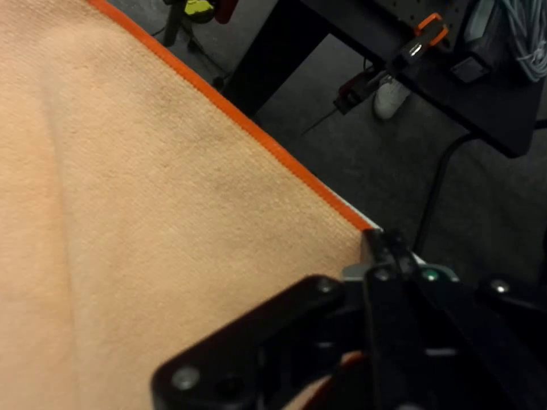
The estimated depth of the point at 185,285 from the camera is 22.3 centimeters.
The range from the camera to the point at 28,232 is 20.6 centimeters.
The camera is separated from the point at 458,314 by 9.8 centimeters.
Straight-line distance, the point at 185,285 to the point at 216,296: 1.7 centimeters.
The point at 9,209 lies at roughly 20.5 centimeters from the camera.
The distance from the camera to the point at 482,269 is 131.5 centimeters.
The z-distance from the camera to the point at 216,296 is 22.5 centimeters.
The real-world distance between the point at 28,232 and the point at 9,209 is approximately 1.4 centimeters.
